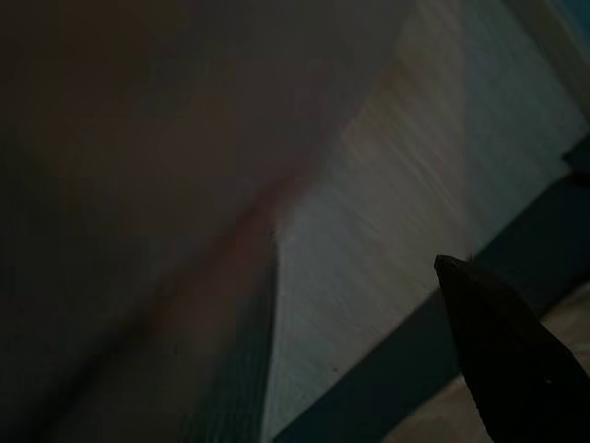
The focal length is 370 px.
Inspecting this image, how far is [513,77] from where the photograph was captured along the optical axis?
67.2cm

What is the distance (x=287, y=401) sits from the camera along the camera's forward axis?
715 millimetres

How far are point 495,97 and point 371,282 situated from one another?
1.332 ft

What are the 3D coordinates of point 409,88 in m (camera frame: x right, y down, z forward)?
(0.203, -0.226, 0.651)

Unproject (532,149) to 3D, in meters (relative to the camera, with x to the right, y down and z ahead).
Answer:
(0.442, -0.125, 0.686)

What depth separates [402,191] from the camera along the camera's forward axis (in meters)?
0.681

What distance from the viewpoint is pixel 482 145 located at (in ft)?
2.212

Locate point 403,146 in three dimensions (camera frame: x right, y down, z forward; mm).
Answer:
(194, -125, 661)

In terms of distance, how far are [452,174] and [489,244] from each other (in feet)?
0.491

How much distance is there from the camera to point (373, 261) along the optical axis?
2.274ft

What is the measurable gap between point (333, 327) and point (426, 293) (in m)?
0.188

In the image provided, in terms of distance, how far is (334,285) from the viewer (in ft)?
2.275

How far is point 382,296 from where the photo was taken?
2.329ft

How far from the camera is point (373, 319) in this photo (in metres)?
0.707

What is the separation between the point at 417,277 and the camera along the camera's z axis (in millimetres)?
702

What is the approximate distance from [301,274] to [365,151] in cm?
25.0

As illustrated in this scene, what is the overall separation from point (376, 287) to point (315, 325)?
13.5cm

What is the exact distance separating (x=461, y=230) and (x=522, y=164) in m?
0.165
